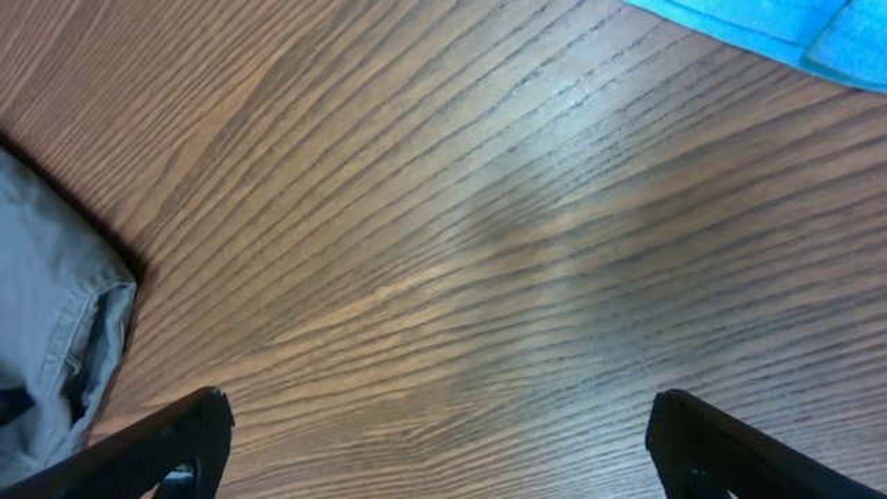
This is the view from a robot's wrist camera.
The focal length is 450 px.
(1) How far across, left or right, is the light-blue garment at (821,35) from the jaws?
(A) 11.3 cm right
(B) 11.3 cm left
Solution: A
(2) In the robot's wrist image, does the tool tip move up or down to aim at the light-blue garment at (821,35)?
(A) up
(B) down
Solution: A
(3) What's the along-axis gap between the gripper tips and the light-blue garment at (821,35)?
(A) 3.6 cm
(B) 32.7 cm
(C) 15.7 cm
(D) 7.5 cm
Solution: D
